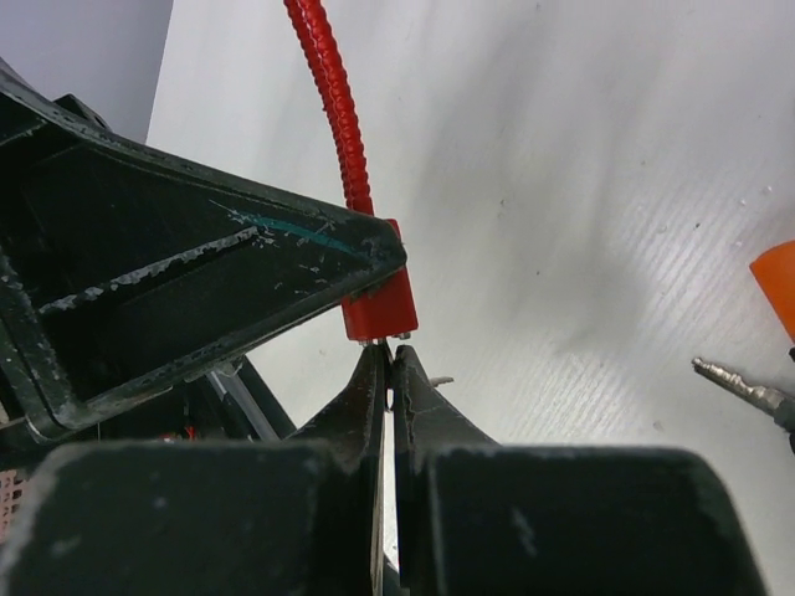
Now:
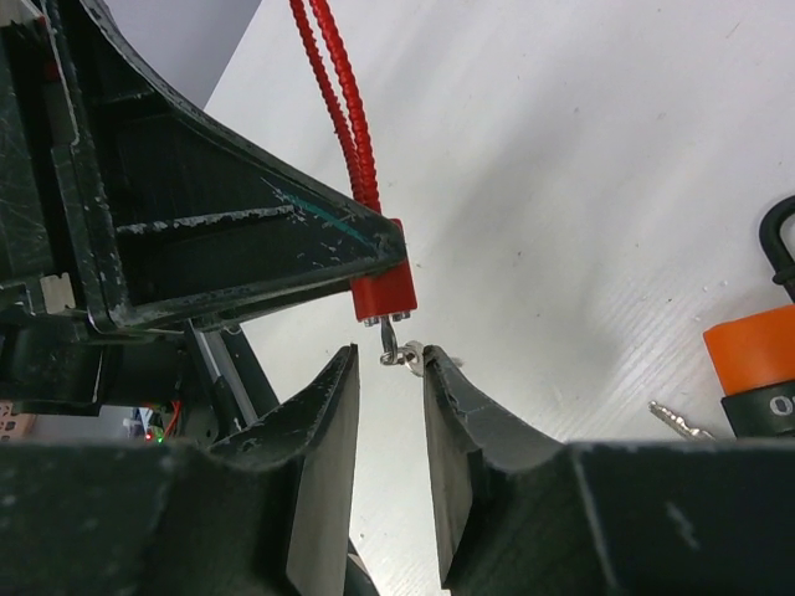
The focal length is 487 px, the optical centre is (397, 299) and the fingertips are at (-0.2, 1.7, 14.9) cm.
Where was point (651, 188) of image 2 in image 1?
[648, 86]
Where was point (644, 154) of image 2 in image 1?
[630, 45]
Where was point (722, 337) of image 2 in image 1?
[776, 267]
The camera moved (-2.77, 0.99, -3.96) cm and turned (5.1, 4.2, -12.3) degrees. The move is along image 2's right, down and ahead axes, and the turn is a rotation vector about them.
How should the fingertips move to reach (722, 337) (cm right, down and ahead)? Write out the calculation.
In image 1: (776, 267)
Lens distortion: small
Without the rotation = (776, 267) rotated by (-5.1, -4.2, 12.3) degrees = (717, 385)
Shift in y = 385 - 337 = 48 px
Pixels from centre = 385 - 299 = 86 px
Depth = (focal length * move down - pixels from centre * move ahead) / shift = (487 * 0.99 - 86 * (-3.96)) / 48 = (482.13 - (-340.56)) / 48 = 822.69 / 48 = 17.1 cm
Right of the camera: about 11.6 cm
Down from the camera: about 1.3 cm
Offset = (right, down, depth) - fingertips = (11.6, 1.3, 17.1) - (-0.2, 1.7, 14.9) = (11.8, -0.4, 2.2) cm
Would the fingertips close on that exact spot? no
